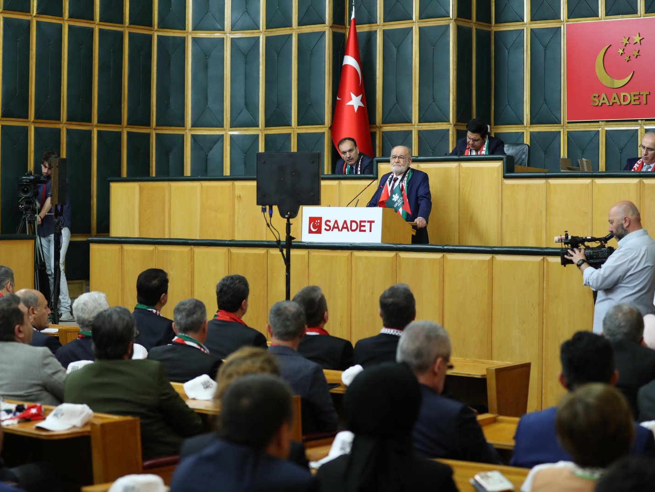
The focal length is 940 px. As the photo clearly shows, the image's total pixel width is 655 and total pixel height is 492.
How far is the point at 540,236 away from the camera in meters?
8.07

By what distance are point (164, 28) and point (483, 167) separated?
568 cm

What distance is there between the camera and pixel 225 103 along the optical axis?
12.2 m

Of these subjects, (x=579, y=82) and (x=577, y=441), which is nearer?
(x=577, y=441)

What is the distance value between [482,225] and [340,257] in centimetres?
182

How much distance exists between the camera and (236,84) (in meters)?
12.2

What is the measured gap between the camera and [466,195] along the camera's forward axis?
8.52m

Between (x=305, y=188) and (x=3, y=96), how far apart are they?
18.4 ft

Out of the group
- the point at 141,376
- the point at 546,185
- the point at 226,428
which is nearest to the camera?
the point at 226,428

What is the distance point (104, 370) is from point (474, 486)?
1672mm

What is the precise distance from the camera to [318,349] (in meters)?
4.97

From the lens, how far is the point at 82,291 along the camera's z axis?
11668 millimetres

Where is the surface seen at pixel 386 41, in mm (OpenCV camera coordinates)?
(723, -2499, 11533)

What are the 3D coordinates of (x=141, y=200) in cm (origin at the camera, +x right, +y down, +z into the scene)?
(-199, -49, 1005)

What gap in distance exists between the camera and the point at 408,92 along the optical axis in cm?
1138

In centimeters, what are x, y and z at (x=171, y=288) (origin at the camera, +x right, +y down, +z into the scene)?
(-136, 37, 814)

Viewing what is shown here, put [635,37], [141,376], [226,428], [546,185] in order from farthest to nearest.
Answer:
[635,37] → [546,185] → [141,376] → [226,428]

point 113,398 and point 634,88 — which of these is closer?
point 113,398

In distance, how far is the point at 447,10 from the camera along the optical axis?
36.4 ft

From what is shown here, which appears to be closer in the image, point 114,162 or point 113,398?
point 113,398

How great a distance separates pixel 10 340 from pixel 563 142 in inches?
336

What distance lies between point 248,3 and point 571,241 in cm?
728

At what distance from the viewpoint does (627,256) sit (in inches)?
226
